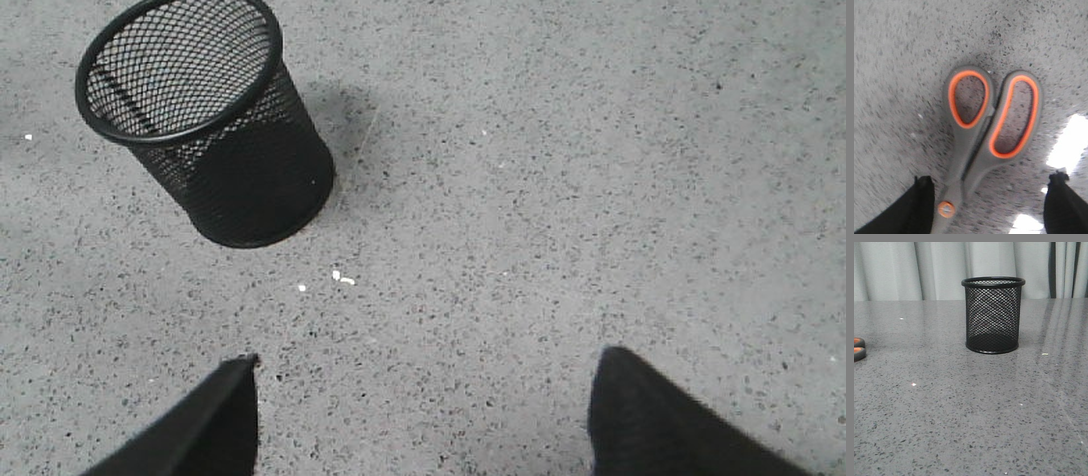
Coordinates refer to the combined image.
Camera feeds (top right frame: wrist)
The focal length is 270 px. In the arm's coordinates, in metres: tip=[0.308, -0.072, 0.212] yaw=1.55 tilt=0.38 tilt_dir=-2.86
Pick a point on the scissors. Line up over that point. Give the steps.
Scissors: at (985, 128)
Where the gripper would land: (1001, 164)
Offset right in the picture ≈ -0.014 m
Offset up in the picture ≈ 0.028 m
Picture right, in the arm's axes = (cos(yaw), sin(yaw)) = (cos(1.55), sin(1.55)) = (0.021, 1.000)
Picture up, in the arm's axes = (-sin(yaw), cos(yaw)) = (-1.000, 0.021)
Move = offset right * picture right + offset up * picture up = -0.014 * (0.021, 1.000) + 0.028 * (-1.000, 0.021) = (-0.028, -0.013) m
Goal = tip + move = (0.308, -0.072) + (-0.028, -0.013) = (0.280, -0.085) m
Distance to move = sqrt((-0.028)^2 + (-0.013)^2) = 0.031 m
Lined up to begin with (within 0.02 m)? 0.031 >= 0.02, so no
